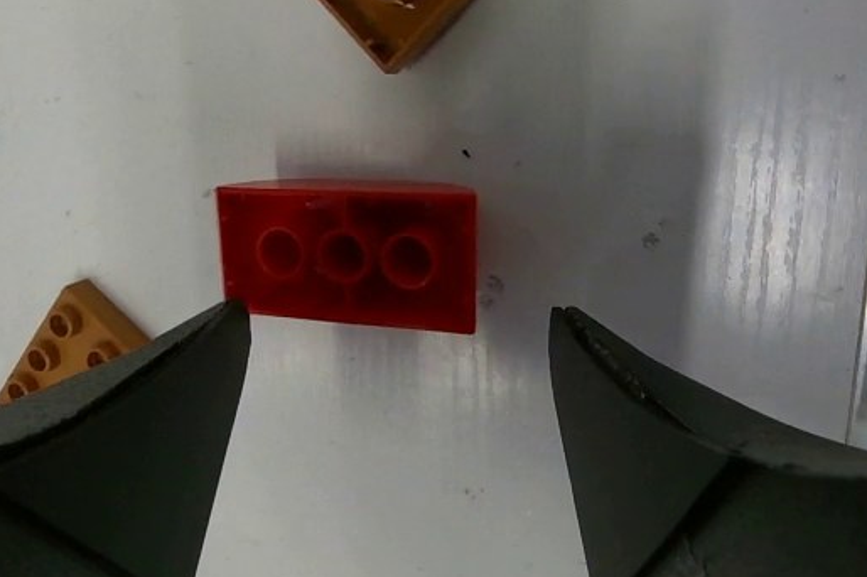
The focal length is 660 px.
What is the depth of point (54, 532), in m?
0.07
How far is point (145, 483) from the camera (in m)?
0.10
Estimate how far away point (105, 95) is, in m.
0.19
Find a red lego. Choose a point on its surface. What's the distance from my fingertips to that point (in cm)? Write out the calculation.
Where the fingertips would meet: at (396, 319), depth ~ 14.9 cm
Red lego: at (382, 253), depth ~ 15.0 cm
Forward = object depth - fingertip depth = 15.0 - 14.9 = 0.1 cm
Right of the fingertips ~ -0.3 cm
Down from the fingertips ~ -1.5 cm
Total distance = sqrt(forward**2 + right**2 + down**2) = sqrt(0.1**2 + (-0.3)**2 + (-1.5)**2) = 1.5 cm
